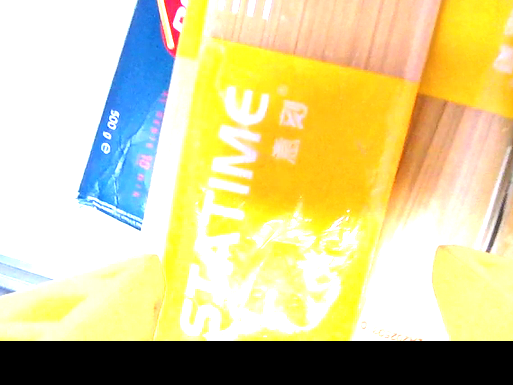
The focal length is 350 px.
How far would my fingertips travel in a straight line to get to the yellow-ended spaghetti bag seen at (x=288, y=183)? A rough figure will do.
4 cm

